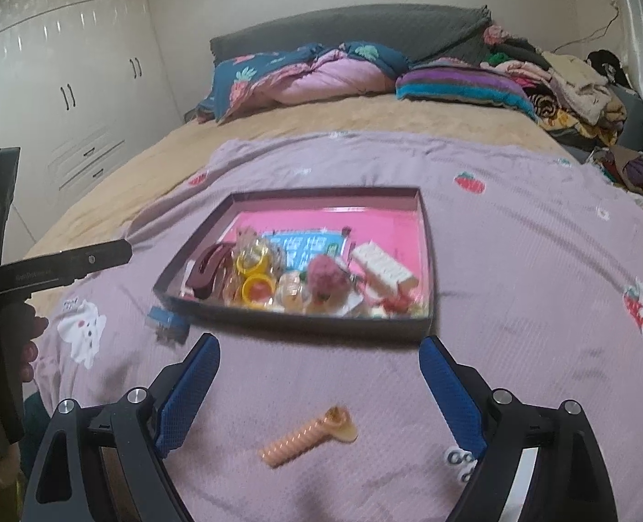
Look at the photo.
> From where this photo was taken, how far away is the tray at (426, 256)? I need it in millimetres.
278 millimetres
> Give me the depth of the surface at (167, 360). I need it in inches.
10.2 inches
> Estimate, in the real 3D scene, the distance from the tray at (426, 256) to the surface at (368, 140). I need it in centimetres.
44.2 centimetres
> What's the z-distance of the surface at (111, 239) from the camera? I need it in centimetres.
48.6 centimetres
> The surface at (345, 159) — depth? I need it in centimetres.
55.0 centimetres
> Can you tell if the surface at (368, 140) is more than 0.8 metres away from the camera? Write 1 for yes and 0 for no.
0
